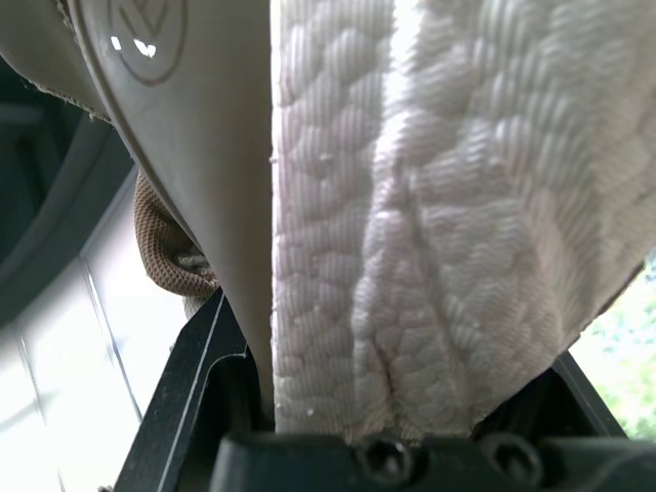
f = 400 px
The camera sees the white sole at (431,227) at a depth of seven centimetres.
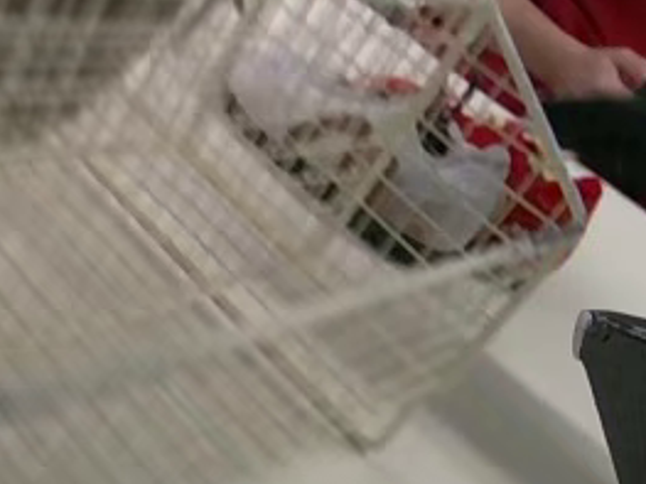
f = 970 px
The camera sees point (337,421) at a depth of thirty-three centimetres.
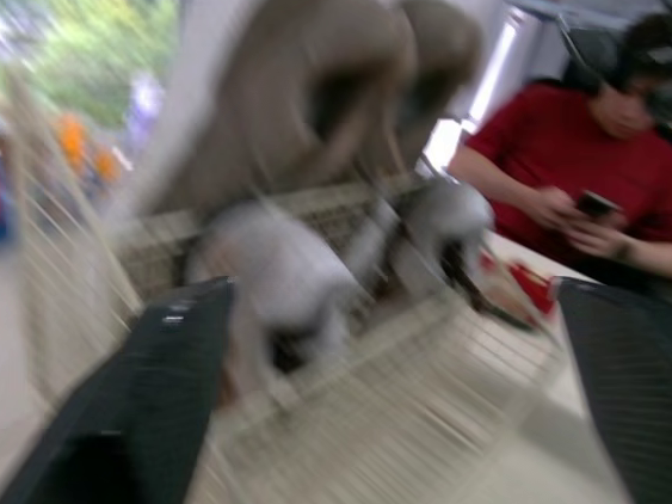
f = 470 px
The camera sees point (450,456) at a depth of thirty-five centimetres.
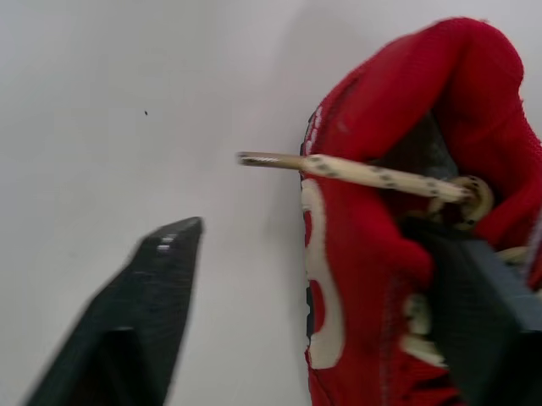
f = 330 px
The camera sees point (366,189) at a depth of nine centimetres.
